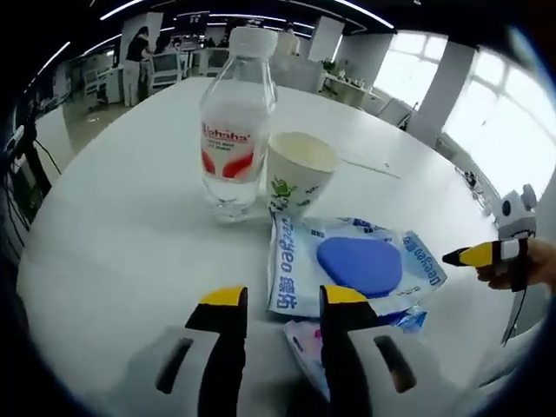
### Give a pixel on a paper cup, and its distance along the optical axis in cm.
x=298, y=179, 16.0 cm

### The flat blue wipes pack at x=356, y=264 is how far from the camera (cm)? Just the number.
17.0

